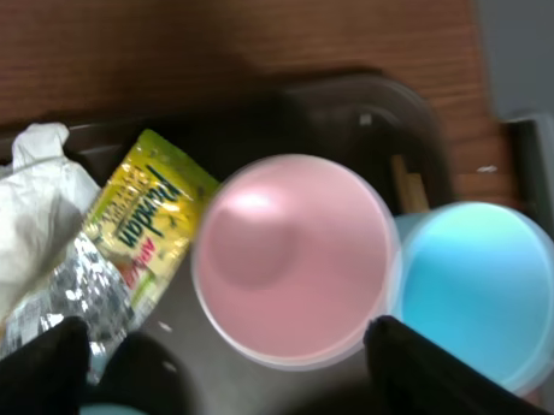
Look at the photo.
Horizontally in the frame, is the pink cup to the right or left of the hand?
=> right
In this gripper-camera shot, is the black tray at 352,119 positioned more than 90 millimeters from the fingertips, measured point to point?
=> Yes.
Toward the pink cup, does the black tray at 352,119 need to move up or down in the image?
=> down
